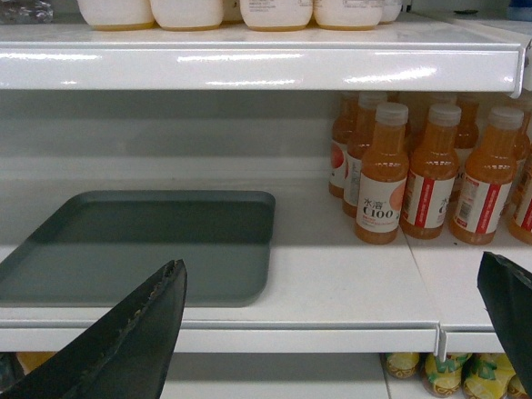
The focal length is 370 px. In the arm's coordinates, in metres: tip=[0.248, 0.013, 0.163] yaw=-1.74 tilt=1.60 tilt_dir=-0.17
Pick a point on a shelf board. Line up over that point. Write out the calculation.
Shelf board: pixel (302, 53)
Spot straight below the gripper: below the image
Error right in the image ~ -0.010 m
Error up in the image ~ 0.204 m
Image right, in the arm's axes = (cos(yaw), sin(yaw)) = (cos(-1.74), sin(-1.74)) = (-0.168, -0.986)
Image up, in the arm's axes = (-sin(yaw), cos(yaw)) = (0.986, -0.168)
Move = error right * image right + error up * image up = -0.010 * (-0.168, -0.986) + 0.204 * (0.986, -0.168) = (0.203, -0.024) m
Goal = tip + move = (0.248, 0.013) + (0.203, -0.024) = (0.451, -0.011) m
Distance to move = sqrt(0.203**2 + (-0.024)**2) = 0.204 m
Lined up before moving (within 0.02 m)? 0.204 >= 0.02, so no
